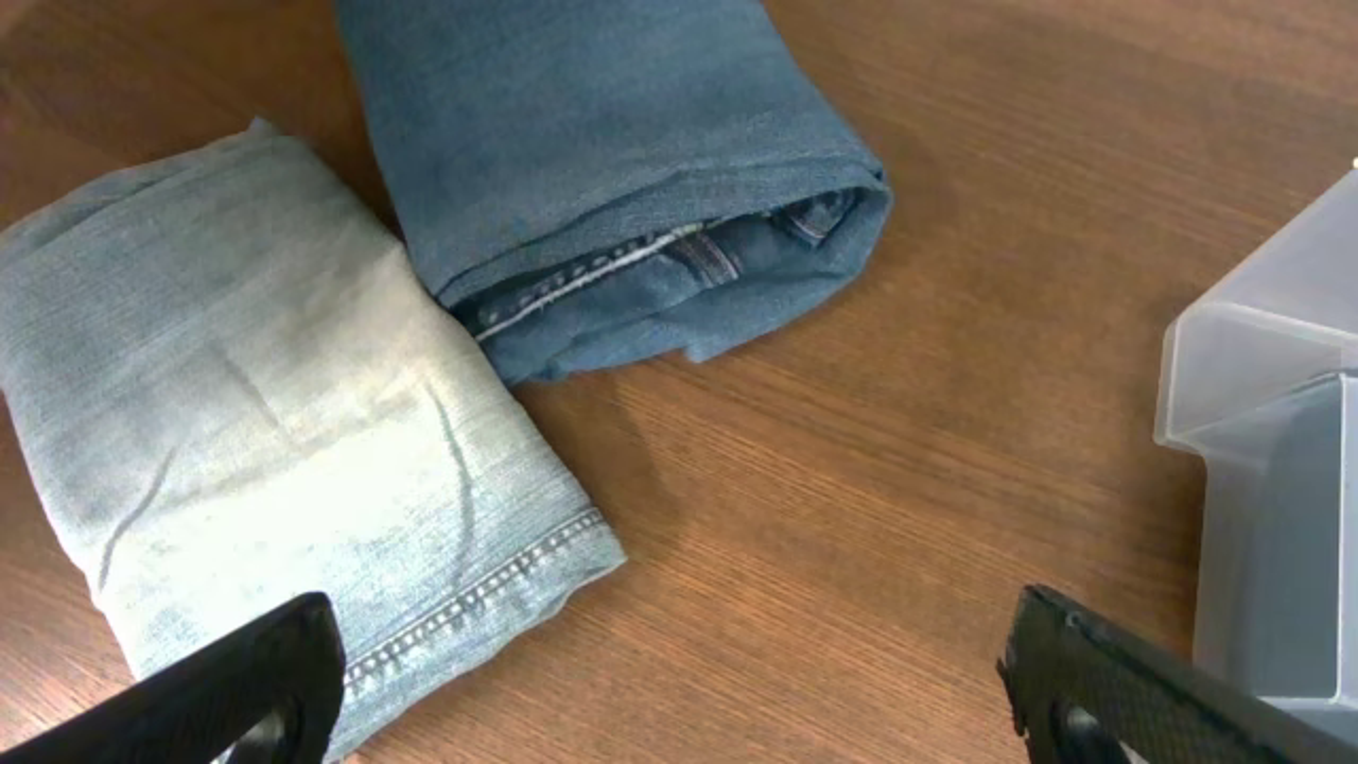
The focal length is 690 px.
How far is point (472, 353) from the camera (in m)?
0.267
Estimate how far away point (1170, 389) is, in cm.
28.6
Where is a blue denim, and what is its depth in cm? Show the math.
Pixel: (639, 189)
Opposite edges: (391, 191), (888, 191)
Apparent size = 888 − 391 = 497 px
Physical size ≈ 20.6 cm
Depth = focal length × physical size ÷ apparent size = 690 × 20.6 ÷ 497 = 28.6 cm
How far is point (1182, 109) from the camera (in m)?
0.345
